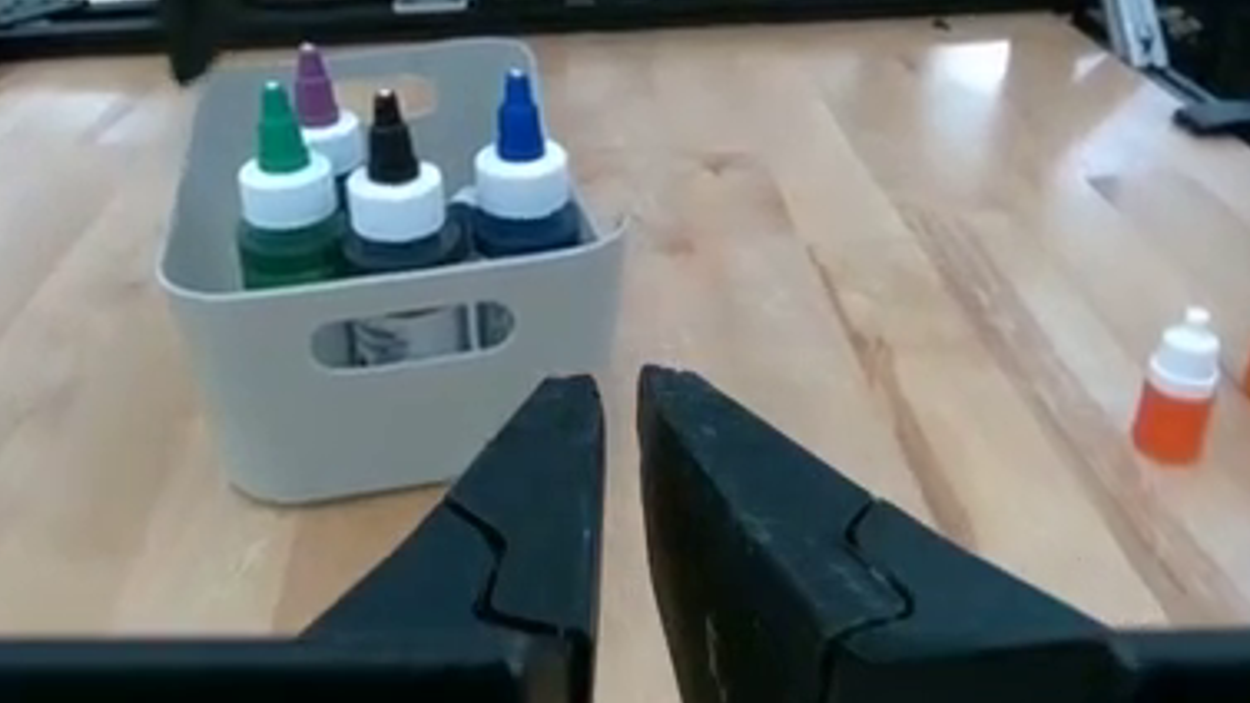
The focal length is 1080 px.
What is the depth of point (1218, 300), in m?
0.402
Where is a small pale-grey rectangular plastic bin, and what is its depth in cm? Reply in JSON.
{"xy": [333, 432], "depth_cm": 30.8}
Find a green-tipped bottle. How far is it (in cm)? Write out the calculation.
Position in the image: (286, 180)
Edge pixels: (240, 185), (333, 185)
Apparent size = 333 − 240 = 93 px
Physical size ≈ 2.6 cm
Depth = focal length × physical size / apparent size = 1080 × 2.6 / 93 = 30.2 cm
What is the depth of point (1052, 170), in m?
0.507
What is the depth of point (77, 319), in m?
0.441
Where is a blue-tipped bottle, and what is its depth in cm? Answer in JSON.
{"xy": [522, 220], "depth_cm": 29.9}
